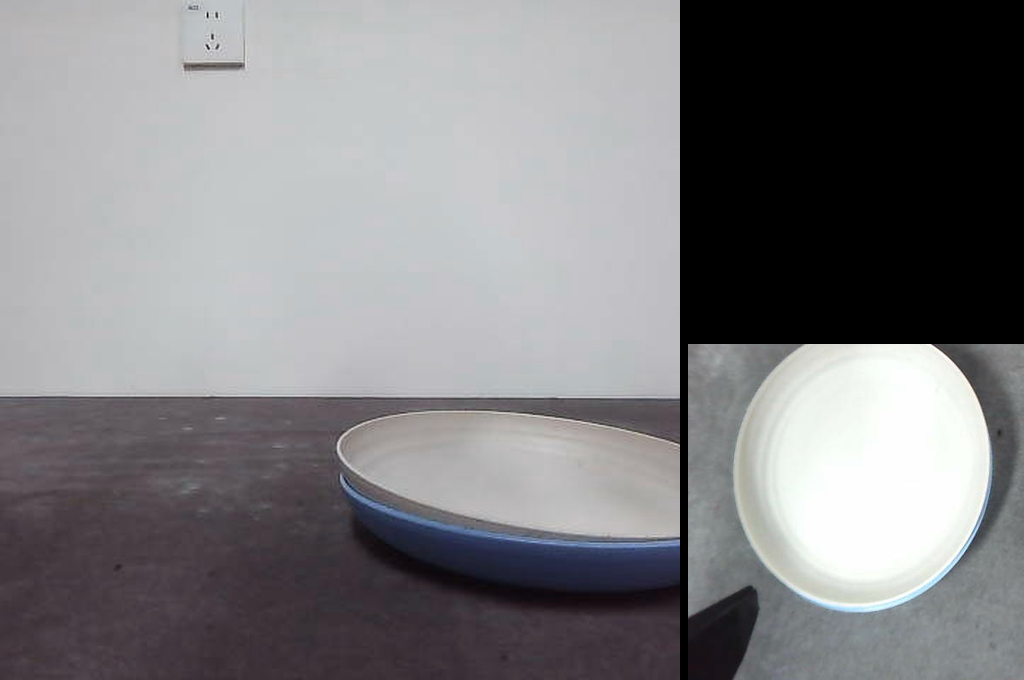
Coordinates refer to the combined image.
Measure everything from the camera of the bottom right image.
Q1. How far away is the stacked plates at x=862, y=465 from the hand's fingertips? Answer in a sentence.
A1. The stacked plates at x=862, y=465 lies roughly 198 mm from the fingertips.

